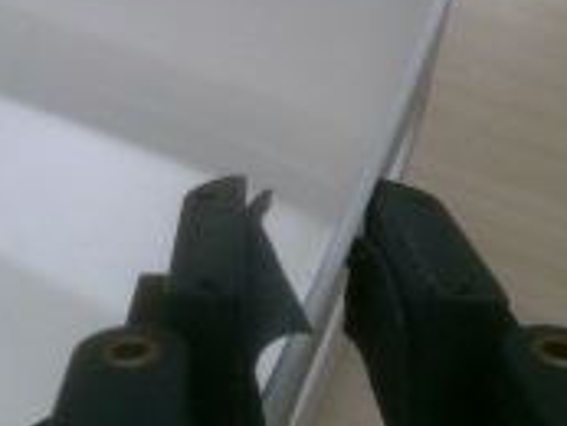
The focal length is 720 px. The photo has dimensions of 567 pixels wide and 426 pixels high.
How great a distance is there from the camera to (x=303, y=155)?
26.0 centimetres

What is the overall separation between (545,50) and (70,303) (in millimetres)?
221

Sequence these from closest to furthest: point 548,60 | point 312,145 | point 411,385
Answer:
point 411,385
point 312,145
point 548,60

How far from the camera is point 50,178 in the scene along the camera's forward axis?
27.1cm

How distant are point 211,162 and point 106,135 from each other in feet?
0.148

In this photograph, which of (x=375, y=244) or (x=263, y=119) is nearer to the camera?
(x=375, y=244)

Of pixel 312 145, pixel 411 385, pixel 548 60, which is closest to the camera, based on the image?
pixel 411 385

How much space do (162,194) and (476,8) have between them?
16.6 cm

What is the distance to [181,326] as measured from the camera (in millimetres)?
74

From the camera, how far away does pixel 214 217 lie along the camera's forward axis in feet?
0.296

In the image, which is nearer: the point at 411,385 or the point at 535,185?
the point at 411,385

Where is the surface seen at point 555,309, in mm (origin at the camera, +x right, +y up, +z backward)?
(93, -33, -251)

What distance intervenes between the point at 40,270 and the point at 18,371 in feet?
0.121

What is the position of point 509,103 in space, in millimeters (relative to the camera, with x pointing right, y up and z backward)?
(92, 45, -295)

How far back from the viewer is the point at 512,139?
286 millimetres

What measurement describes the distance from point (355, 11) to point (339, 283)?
13.6cm

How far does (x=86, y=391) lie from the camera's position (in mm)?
62

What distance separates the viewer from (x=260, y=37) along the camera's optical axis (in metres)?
0.237

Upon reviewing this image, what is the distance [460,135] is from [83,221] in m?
0.151

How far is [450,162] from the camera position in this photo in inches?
11.07

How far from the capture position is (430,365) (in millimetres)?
75

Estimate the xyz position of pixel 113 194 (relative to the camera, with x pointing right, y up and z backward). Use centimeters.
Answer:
(-6.5, 0.7, -26.8)
